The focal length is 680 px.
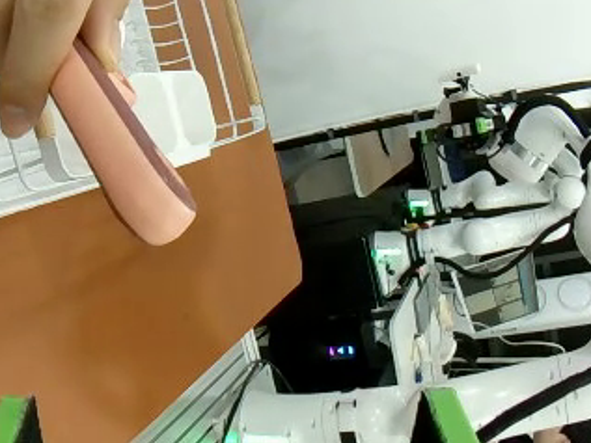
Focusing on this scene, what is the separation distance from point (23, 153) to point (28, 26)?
408 millimetres

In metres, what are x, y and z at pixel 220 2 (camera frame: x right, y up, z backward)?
(-0.121, 0.372, -1.104)

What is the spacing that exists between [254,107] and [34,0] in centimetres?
95.6

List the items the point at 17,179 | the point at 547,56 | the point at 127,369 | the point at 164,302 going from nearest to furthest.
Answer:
the point at 17,179
the point at 127,369
the point at 164,302
the point at 547,56

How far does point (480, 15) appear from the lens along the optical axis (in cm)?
161.6

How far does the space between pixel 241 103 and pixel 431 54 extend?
0.749 metres

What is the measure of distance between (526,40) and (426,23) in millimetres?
261

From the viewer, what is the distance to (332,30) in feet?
5.625

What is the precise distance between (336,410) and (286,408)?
0.280ft

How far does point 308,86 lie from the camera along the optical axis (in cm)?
176.9

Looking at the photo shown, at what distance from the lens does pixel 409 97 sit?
5.620 ft

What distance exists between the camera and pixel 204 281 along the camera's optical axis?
2.897 ft

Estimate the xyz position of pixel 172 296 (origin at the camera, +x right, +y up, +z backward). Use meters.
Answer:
(-0.147, -0.091, -0.802)

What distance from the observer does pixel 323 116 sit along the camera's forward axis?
1.782 meters

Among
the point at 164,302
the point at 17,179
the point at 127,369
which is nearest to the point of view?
the point at 17,179

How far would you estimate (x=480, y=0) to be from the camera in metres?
1.608

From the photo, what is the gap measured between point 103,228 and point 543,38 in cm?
131.3

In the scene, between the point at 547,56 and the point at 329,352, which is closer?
the point at 547,56

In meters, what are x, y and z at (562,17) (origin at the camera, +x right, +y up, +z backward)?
(0.680, 0.507, -1.569)

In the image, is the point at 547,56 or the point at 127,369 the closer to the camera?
the point at 127,369

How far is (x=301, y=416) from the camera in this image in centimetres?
106.3

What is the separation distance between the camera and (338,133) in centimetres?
178.4
